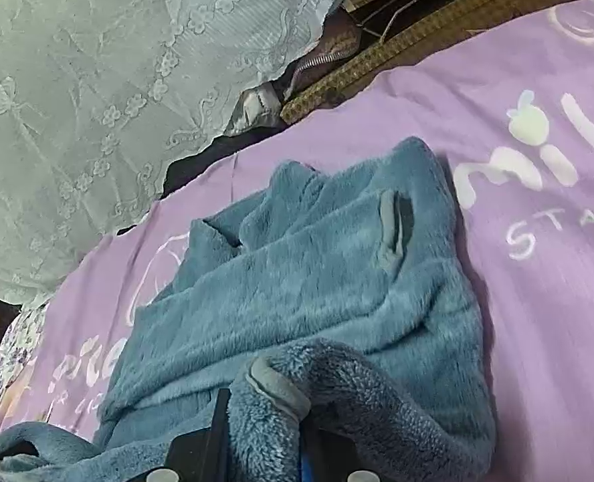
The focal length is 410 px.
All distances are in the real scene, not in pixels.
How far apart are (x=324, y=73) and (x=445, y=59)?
0.295 m

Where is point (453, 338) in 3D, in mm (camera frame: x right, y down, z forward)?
(72, 42, 174)

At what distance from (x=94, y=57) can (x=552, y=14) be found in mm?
699

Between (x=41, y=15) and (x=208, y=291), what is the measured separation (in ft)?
2.166

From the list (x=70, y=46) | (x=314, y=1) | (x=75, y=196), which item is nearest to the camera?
(x=314, y=1)

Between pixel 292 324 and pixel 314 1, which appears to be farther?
pixel 314 1

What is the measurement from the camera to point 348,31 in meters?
0.575

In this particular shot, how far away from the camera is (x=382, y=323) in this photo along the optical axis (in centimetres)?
20.5

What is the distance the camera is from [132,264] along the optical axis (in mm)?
606

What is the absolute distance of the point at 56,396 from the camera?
0.493 m

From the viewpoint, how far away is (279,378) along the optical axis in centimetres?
10.3

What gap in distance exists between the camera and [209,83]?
64.8 cm

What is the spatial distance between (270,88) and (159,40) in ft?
0.669

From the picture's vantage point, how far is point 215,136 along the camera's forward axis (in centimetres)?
72.0

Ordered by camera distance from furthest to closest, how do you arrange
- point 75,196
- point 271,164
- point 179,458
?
point 75,196, point 271,164, point 179,458

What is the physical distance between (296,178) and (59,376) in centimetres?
47.9

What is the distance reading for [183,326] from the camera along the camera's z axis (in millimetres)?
335

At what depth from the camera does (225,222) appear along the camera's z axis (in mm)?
427

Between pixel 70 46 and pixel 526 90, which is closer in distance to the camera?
pixel 526 90

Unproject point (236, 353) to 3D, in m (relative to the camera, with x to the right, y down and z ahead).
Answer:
(-0.039, 0.073, 0.259)

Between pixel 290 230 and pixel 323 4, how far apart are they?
1.221 ft

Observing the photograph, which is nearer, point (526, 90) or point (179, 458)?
point (179, 458)

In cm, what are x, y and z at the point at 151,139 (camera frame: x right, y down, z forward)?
(-27.2, -20.0, 73.9)
